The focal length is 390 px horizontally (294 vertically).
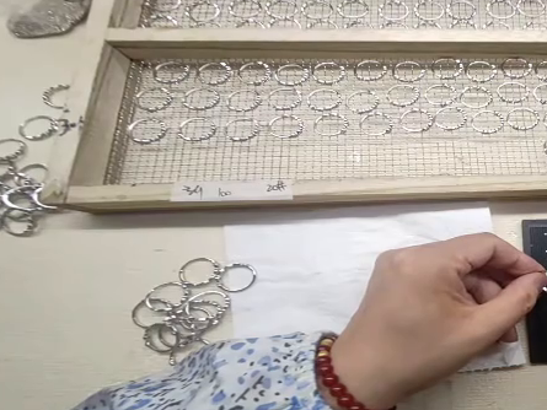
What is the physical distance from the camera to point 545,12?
0.231 meters

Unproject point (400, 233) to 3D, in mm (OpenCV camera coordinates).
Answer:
(67, 23, 230)

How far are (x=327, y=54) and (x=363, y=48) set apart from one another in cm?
2.5

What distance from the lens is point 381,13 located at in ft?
0.915

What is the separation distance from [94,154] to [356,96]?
0.153 metres

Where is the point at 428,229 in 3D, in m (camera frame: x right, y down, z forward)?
(0.082, 0.019, 0.222)

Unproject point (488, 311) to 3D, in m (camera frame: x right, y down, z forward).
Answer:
(0.087, 0.065, 0.155)

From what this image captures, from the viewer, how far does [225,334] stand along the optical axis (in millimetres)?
255

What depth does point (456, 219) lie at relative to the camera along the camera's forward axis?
21.3 centimetres

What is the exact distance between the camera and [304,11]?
30.1 cm

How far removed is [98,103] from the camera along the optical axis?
310 millimetres

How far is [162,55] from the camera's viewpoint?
12.85 inches

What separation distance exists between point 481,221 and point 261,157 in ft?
0.473

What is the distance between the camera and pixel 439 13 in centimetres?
26.2

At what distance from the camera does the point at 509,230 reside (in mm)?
206
